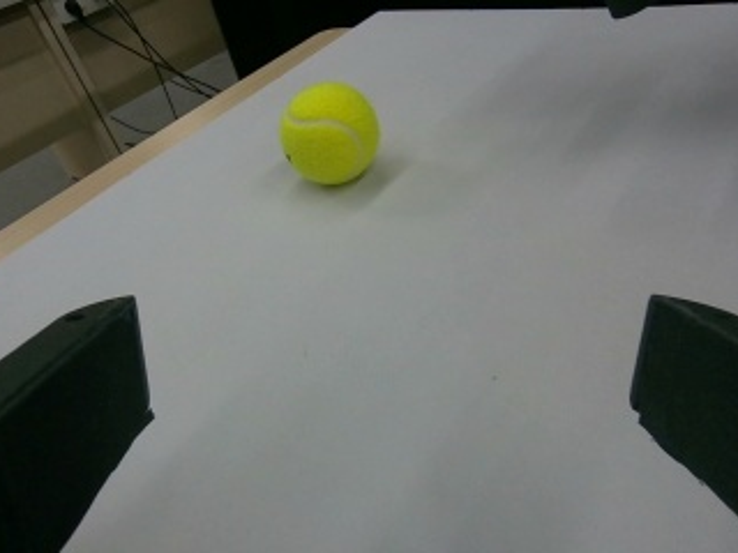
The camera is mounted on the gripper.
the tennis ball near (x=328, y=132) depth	31.3 centimeters
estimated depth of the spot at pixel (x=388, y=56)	54.4 centimeters
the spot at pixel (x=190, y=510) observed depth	19.5 centimeters
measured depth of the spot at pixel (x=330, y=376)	23.5 centimeters
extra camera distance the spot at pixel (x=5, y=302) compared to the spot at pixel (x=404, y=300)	5.4 centimeters
